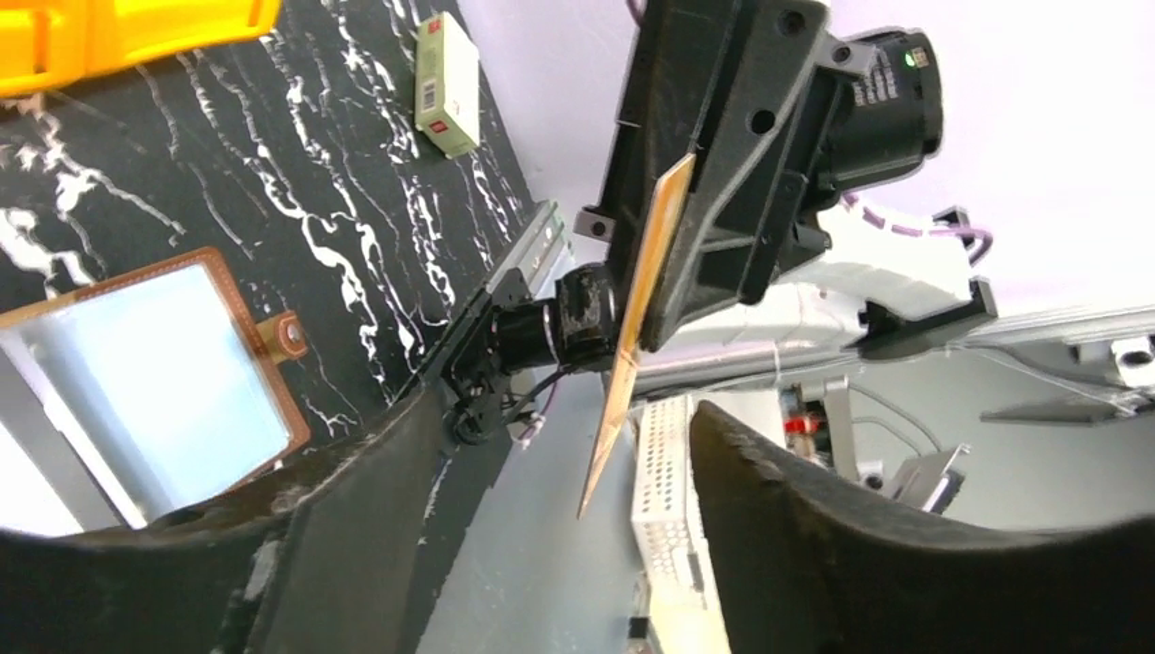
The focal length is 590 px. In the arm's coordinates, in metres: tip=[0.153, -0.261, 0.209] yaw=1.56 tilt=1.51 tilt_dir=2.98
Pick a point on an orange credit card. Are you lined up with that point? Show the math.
Orange credit card: at (634, 327)
Going straight down, the gripper lands at: (81, 481)
Error right in the picture ≈ 0.012 m
Error up in the picture ≈ 0.024 m
Picture right, in the arm's axes = (cos(yaw), sin(yaw)) = (cos(1.56), sin(1.56)) = (0.011, 1.000)
Picture up, in the arm's axes = (-sin(yaw), cos(yaw)) = (-1.000, 0.011)
Move = error right × picture right + error up × picture up = 0.012 × (0.011, 1.000) + 0.024 × (-1.000, 0.011) = (-0.024, 0.012) m
Target = tip + move = (0.153, -0.261) + (-0.024, 0.012) = (0.129, -0.249) m
Distance to move = √((-0.024)² + 0.012²) = 0.027 m
Lined up (within 0.02 m)? 0.027 ≥ 0.02, so no
